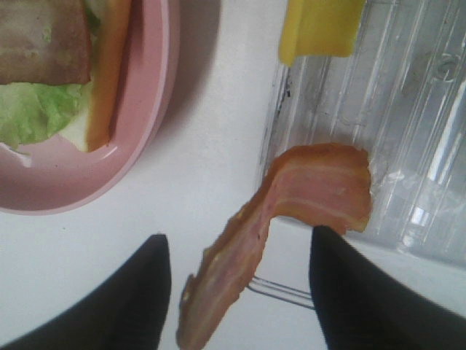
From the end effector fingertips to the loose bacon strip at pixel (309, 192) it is 0.07 metres.
